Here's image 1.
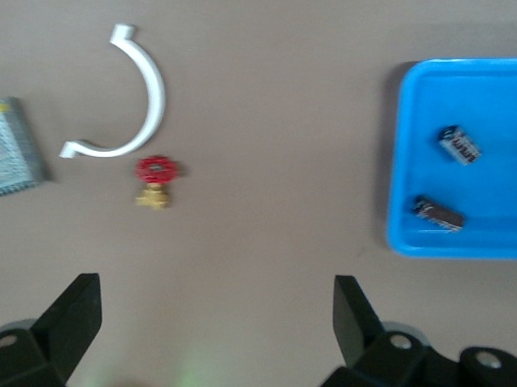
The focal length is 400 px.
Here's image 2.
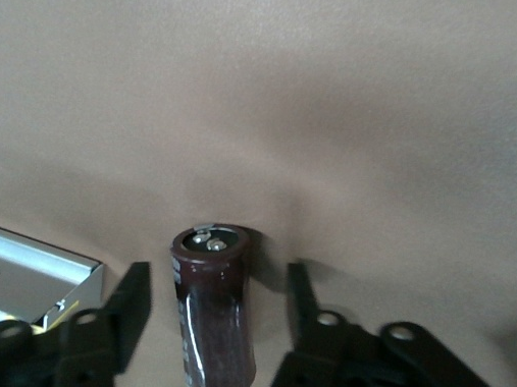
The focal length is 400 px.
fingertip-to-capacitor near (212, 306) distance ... 29 mm
